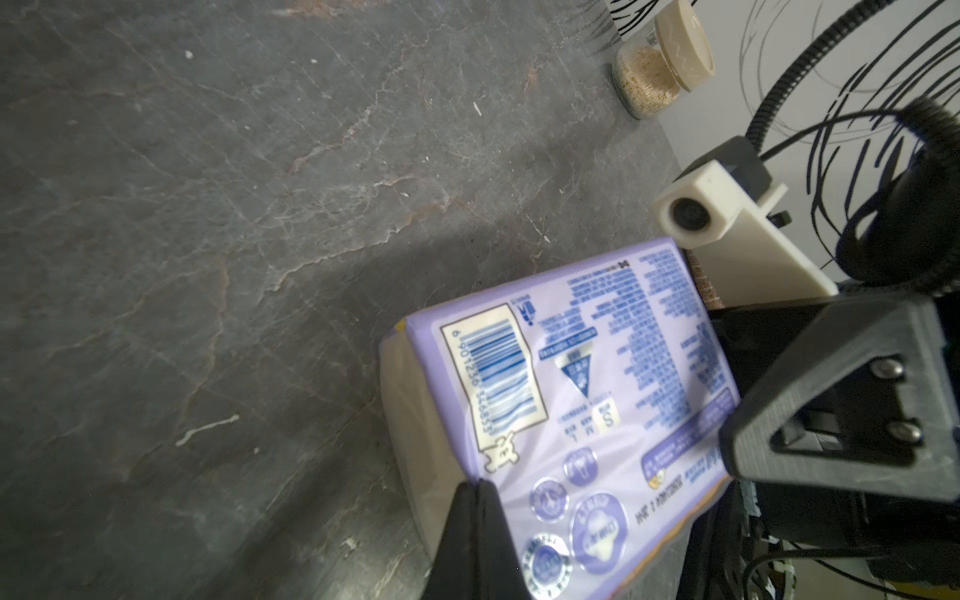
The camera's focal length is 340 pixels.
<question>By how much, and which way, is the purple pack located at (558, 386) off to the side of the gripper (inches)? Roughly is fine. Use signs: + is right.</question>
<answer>1</answer>
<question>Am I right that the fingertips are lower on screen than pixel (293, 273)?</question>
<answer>yes</answer>
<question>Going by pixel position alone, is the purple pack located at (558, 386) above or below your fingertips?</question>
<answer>above</answer>
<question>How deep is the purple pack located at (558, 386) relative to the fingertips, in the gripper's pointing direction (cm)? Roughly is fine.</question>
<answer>2</answer>
